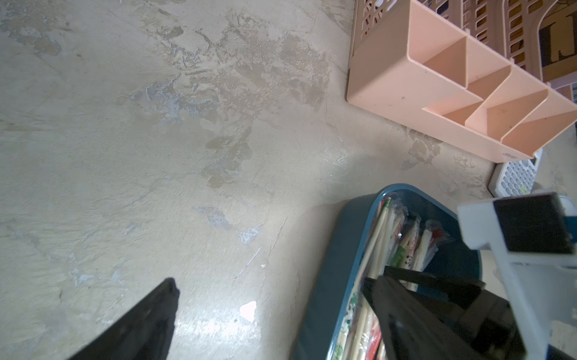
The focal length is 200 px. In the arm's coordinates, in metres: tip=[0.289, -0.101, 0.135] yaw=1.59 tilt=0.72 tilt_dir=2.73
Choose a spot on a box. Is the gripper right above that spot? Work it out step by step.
Box: at (337, 265)
Spot straight below the gripper: (241, 248)
Offset right in the image ≈ 0.091 m
Offset up in the image ≈ -0.016 m
Image right, in the arm's axes = (cos(yaw), sin(yaw)) = (cos(1.59), sin(1.59)) = (-0.019, 1.000)
Image up, in the arm's axes = (-sin(yaw), cos(yaw)) = (-1.000, -0.019)
Move = offset right × image right + offset up × image up = 0.091 × (-0.019, 1.000) + (-0.016) × (-1.000, -0.019) = (0.014, 0.091) m
Goal = tip + move = (0.289, -0.101) + (0.014, 0.091) = (0.303, -0.010) m
Length of the move = √(0.014² + 0.091²) = 0.092 m
Lined up (within 0.02 m)? 0.092 ≥ 0.02, so no
